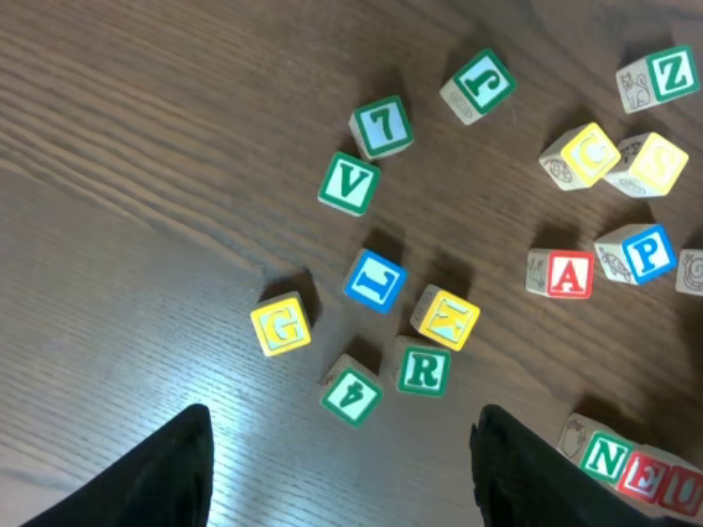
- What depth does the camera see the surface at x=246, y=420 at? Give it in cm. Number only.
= 32.3
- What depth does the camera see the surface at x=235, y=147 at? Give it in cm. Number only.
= 30.8
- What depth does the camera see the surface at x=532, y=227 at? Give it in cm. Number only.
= 32.8
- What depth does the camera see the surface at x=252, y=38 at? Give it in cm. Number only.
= 30.4
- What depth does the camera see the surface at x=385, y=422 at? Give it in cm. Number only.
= 33.1
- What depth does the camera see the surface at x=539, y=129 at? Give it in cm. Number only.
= 32.4
